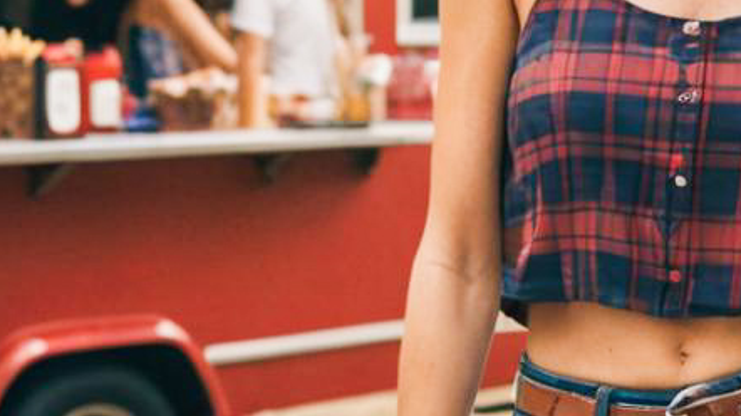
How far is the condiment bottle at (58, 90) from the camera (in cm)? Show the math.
Edge pixels: (60, 43), (61, 138)
Physical size ≈ 27.6 cm
Size in pixels = sqrt((61 - 60)^2 + (138 - 43)^2) = 95 px
Focal length ≈ 2060 px
Distance from the camera = focal length * physical size / size in pixels = 2060 * 27.6 / 95 = 598.5 cm
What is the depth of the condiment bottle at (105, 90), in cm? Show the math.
Edge pixels: (101, 49), (104, 132)
Physical size ≈ 24.6 cm
Size in pixels = sqrt((104 - 101)^2 + (132 - 49)^2) = 83 px
Distance from the camera = focal length * physical size / size in pixels = 2060 * 24.6 / 83 = 610.6 cm
